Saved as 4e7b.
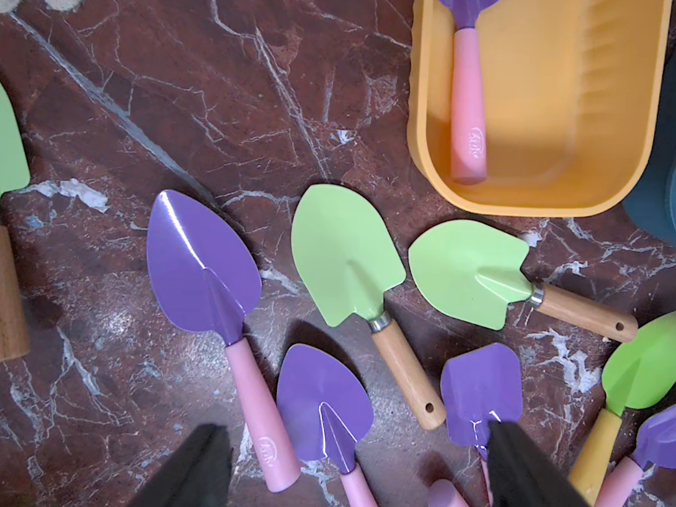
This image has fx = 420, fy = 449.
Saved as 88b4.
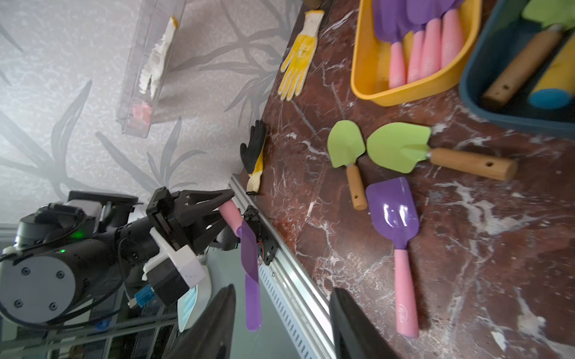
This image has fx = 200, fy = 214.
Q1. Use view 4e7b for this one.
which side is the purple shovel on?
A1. left

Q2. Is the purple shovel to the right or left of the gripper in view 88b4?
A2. right

